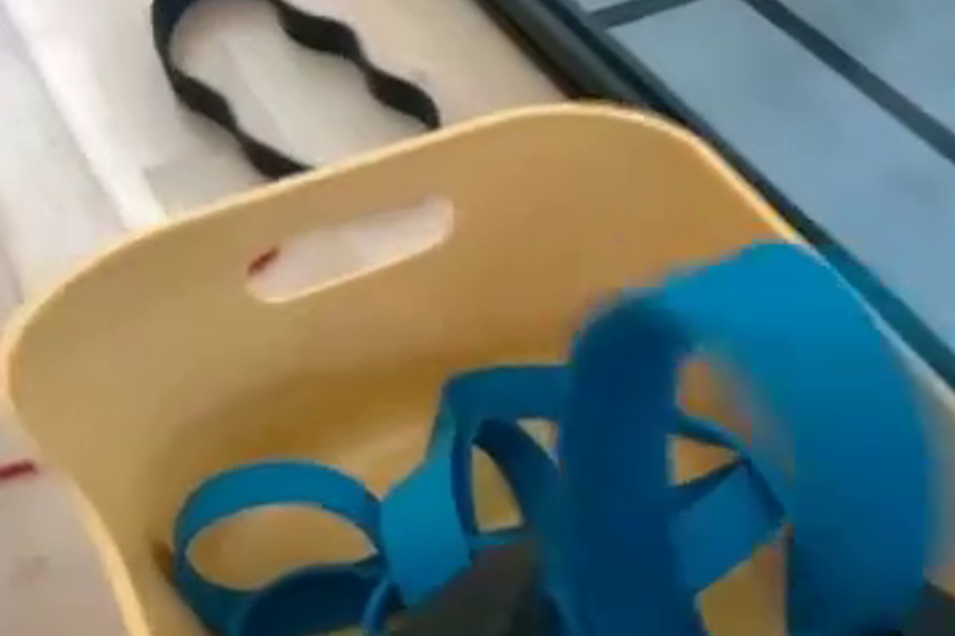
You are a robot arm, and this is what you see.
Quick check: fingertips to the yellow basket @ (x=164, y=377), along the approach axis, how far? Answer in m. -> 0.074 m
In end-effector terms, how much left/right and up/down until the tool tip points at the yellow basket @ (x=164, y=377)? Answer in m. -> left: 0.095 m / up: 0.001 m
